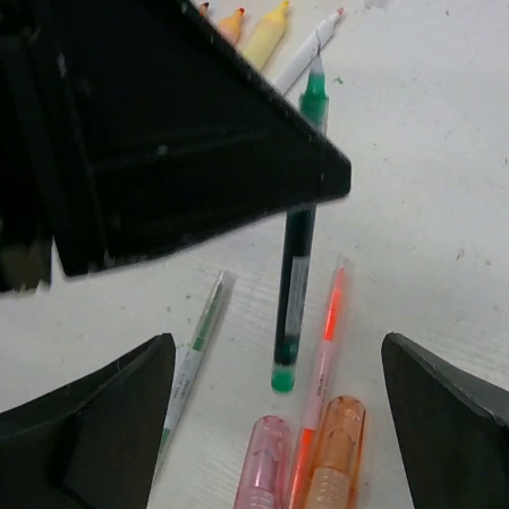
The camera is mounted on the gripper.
If the white pen located at [323, 32] were picked up and set down right beside the green pen located at [313, 102], would it have moved mostly away from the camera or toward the camera?
Toward the camera
Suppose scene points in front of the lens get negative z values. Which object's z is the minimum of the two, the thin orange pen located at [329, 348] or the green pen located at [313, 102]?
The thin orange pen
